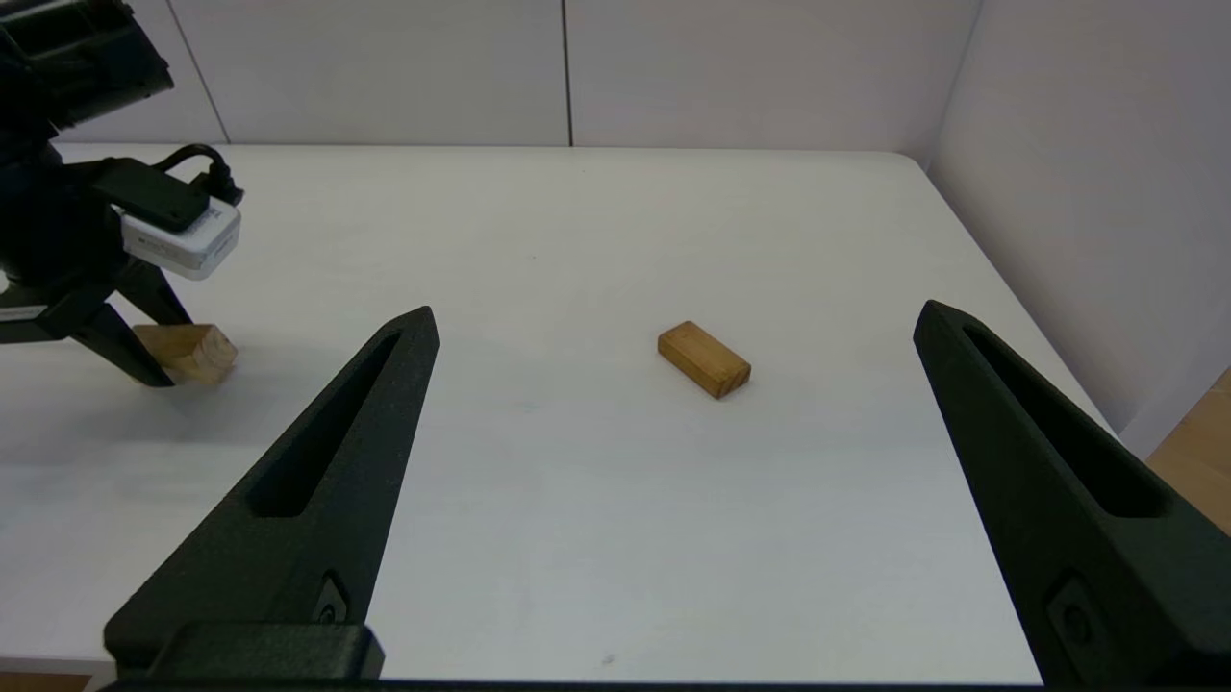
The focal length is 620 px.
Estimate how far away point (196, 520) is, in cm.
32.0
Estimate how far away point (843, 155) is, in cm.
68.2
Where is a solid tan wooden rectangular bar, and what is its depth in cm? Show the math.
Location: (715, 368)
Opposite edges: (668, 331), (739, 386)
Size in pixels = √((739 − 668)² + (386 − 331)²) = 90 px
Actual size ≈ 6.1 cm
Distance = focal length × actual size / size in pixels = 620 × 6.1 / 90 = 42.0 cm
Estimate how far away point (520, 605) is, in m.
0.284
